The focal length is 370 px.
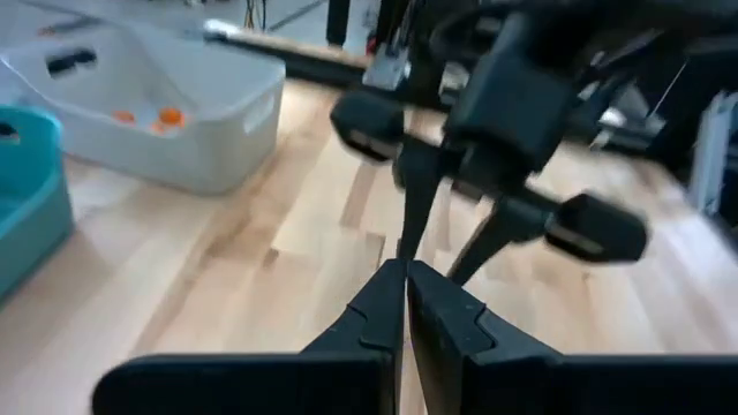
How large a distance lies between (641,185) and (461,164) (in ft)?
1.278

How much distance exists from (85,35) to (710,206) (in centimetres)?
70.6

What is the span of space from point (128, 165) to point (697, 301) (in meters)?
0.508

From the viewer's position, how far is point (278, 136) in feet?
1.374

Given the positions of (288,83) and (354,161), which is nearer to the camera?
(354,161)

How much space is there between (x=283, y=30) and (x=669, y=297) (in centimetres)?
338.4

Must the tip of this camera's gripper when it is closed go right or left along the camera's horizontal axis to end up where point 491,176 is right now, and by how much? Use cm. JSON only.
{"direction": "right", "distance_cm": 5.6}

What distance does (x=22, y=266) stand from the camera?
230mm

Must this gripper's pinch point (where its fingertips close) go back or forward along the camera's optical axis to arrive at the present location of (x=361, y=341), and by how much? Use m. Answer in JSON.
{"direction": "back", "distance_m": 0.048}

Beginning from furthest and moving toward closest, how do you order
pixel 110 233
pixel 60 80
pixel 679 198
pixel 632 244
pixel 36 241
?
pixel 679 198
pixel 60 80
pixel 110 233
pixel 36 241
pixel 632 244

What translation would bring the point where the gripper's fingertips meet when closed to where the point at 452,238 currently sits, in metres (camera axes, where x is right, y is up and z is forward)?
(0.062, -0.005, 0.227)

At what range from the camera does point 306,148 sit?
40.9 centimetres

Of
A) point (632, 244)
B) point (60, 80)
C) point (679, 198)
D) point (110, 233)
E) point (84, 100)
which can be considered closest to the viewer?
point (632, 244)

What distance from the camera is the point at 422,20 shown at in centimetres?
47.3

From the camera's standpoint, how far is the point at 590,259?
8.93 inches

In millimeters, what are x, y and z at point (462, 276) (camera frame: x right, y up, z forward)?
(52, -37, 213)

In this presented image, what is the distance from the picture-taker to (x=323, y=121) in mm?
461

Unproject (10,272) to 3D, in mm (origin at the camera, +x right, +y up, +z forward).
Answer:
(-215, -37, 220)

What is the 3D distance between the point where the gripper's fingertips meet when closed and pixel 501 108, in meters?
0.102

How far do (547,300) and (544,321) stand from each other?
22mm

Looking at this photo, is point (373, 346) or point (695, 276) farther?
point (695, 276)

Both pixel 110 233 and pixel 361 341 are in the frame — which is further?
pixel 110 233

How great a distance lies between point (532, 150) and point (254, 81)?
0.306 meters

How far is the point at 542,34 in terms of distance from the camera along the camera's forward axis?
19.7 cm

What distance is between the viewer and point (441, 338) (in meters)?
0.071

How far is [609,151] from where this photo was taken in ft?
1.739

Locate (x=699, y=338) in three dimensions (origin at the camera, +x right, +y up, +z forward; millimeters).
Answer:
(257, -100, 291)
